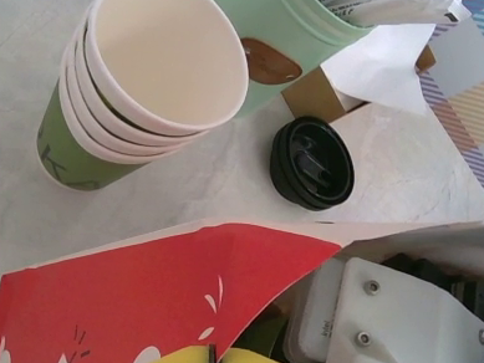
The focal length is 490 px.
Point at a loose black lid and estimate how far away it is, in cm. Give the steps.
Pixel: (311, 162)
Endpoints: (289, 123), (330, 207)
Apparent size = √((330 − 289)² + (207 − 123)²) = 93 px
True size ≈ 8.7 cm
Depth = focal length × true size / apparent size = 490 × 8.7 / 93 = 45.8 cm
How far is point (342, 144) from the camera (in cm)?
48.5
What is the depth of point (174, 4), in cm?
26.4
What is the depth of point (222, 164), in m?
0.439
